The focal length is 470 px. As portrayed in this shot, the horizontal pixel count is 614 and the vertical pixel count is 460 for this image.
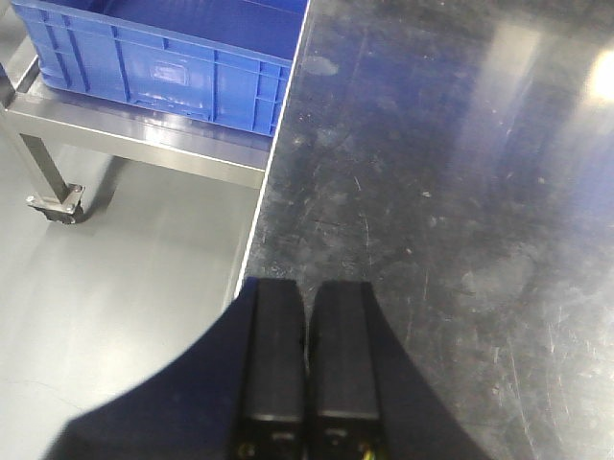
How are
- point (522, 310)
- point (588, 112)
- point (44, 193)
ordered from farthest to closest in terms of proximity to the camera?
point (44, 193) → point (588, 112) → point (522, 310)

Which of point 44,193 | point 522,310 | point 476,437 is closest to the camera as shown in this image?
point 476,437

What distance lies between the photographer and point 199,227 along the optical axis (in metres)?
1.154

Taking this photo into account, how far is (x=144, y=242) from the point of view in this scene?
111.3 centimetres

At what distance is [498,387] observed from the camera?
0.231 meters

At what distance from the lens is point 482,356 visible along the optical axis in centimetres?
23.7

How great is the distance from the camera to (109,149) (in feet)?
2.483

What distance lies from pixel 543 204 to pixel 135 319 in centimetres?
91.4

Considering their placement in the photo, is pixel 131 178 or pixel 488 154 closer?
pixel 488 154

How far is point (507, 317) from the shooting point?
0.249 m

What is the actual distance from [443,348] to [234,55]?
0.509 metres

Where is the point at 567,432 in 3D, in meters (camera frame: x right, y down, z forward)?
(0.127, 0.105, 0.226)

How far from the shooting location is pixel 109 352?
979 millimetres

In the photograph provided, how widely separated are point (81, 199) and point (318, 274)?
3.104 ft

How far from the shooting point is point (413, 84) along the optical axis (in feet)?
1.062

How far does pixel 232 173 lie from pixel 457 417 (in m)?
0.584

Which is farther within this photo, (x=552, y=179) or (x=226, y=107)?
(x=226, y=107)

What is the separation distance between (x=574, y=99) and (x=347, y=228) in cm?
20.8

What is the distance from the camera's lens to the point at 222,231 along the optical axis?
1.158 metres

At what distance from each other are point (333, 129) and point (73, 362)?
890mm

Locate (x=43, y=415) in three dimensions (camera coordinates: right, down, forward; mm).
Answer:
(-478, 389, 903)

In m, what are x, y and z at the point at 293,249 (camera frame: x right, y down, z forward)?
(-0.002, 0.021, 0.248)

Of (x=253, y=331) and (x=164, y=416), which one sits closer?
(x=164, y=416)
